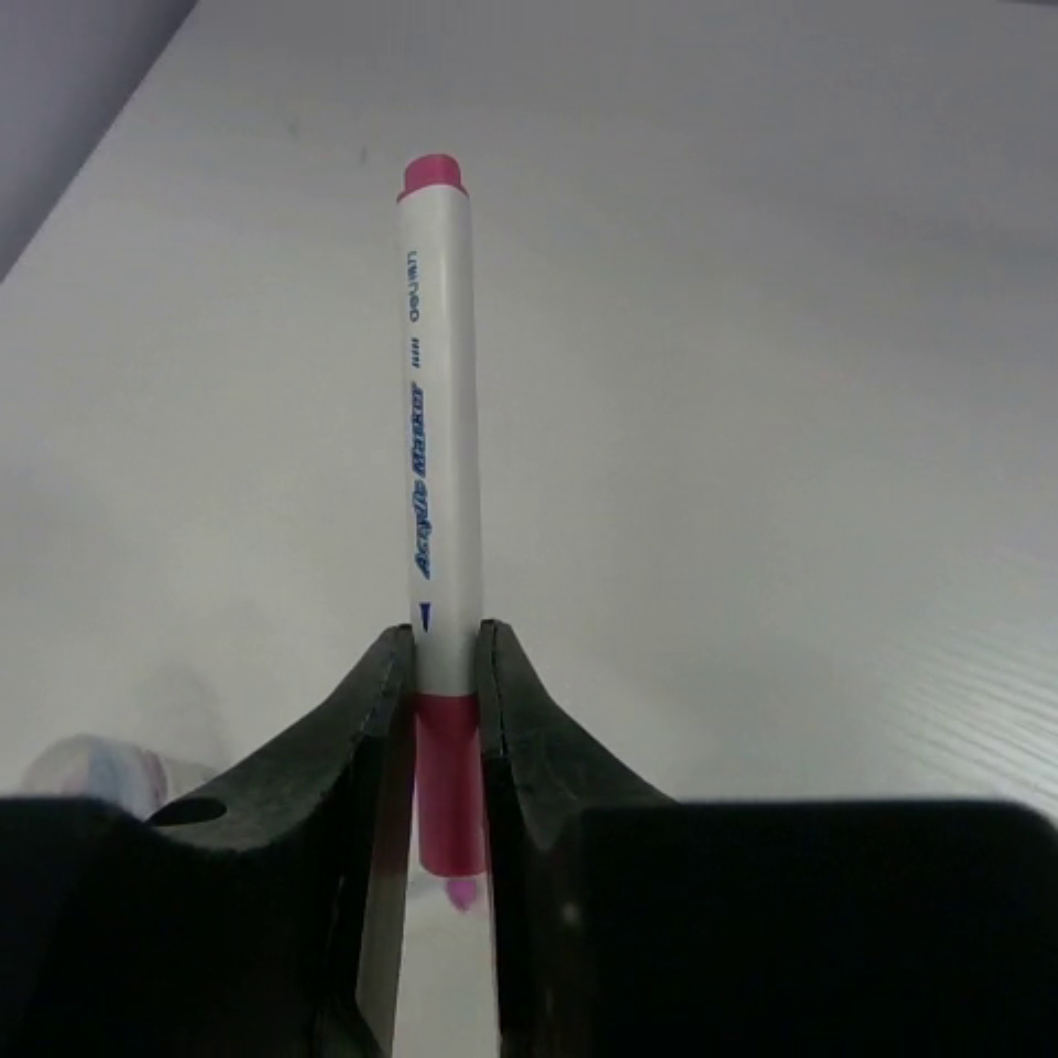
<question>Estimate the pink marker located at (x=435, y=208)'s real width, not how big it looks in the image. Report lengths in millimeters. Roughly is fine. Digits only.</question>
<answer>12</answer>
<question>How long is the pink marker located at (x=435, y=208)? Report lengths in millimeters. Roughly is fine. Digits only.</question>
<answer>120</answer>
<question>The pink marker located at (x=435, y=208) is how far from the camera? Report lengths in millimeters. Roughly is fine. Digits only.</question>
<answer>149</answer>
